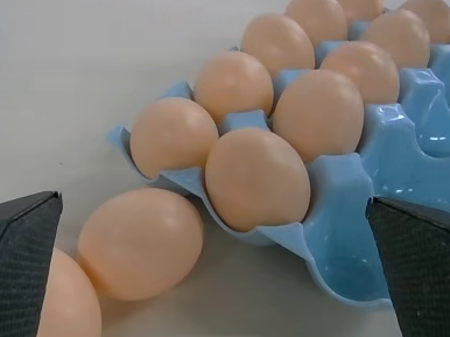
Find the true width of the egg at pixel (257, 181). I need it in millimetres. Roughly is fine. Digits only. 38
